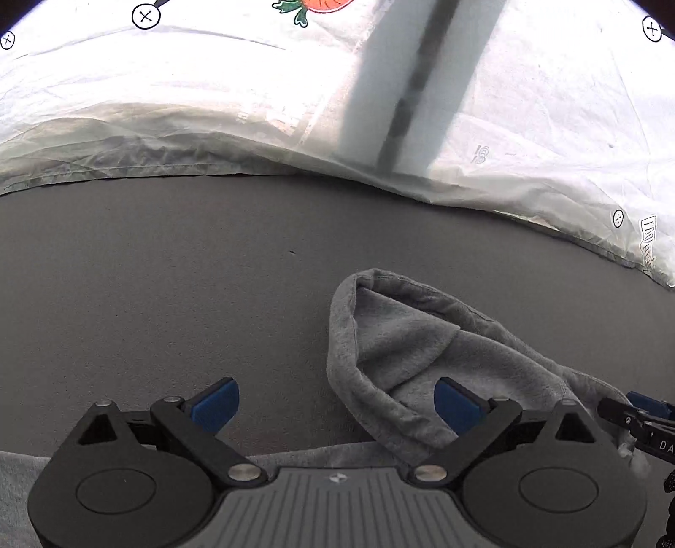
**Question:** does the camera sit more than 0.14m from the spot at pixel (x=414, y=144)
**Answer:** Yes.

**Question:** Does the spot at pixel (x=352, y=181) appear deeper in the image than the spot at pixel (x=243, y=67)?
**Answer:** Yes.

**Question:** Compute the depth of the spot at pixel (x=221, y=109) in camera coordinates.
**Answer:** 0.236m.

